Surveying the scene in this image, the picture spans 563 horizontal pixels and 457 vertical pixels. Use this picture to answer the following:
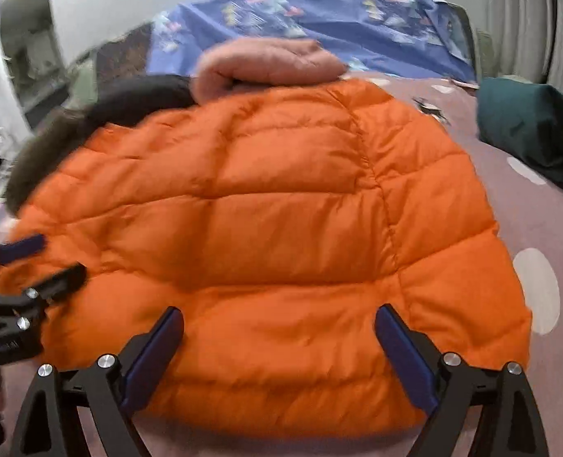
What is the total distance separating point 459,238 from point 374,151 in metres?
0.08

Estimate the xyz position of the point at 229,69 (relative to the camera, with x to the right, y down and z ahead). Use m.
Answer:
(-0.064, -0.199, 0.262)

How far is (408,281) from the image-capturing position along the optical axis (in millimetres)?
111

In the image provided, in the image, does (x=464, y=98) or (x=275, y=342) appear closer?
(x=275, y=342)

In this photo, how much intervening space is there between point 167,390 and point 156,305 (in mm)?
43

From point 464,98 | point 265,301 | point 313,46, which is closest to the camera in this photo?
point 265,301

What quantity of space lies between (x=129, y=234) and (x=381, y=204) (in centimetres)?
15.1

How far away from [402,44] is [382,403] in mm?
1121

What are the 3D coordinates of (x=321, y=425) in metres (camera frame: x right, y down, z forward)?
(0.016, 0.079, 0.077)

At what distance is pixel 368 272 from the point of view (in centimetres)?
12.0

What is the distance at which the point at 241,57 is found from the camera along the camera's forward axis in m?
0.26

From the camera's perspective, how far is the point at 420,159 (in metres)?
0.14

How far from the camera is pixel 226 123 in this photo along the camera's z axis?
6.98 inches

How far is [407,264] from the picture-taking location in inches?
4.62

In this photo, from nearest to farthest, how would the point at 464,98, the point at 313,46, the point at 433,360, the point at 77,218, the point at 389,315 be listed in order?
the point at 433,360
the point at 389,315
the point at 77,218
the point at 313,46
the point at 464,98

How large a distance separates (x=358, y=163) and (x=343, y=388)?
0.13 meters

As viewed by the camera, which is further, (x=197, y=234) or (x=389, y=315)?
(x=197, y=234)

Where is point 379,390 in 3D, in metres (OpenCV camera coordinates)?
(0.040, 0.065, 0.081)

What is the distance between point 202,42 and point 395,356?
1.22 meters

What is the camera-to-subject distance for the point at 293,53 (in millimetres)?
293

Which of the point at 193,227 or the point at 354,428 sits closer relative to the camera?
the point at 354,428

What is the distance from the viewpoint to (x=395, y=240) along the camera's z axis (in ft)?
0.41

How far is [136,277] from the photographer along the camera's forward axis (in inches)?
4.72
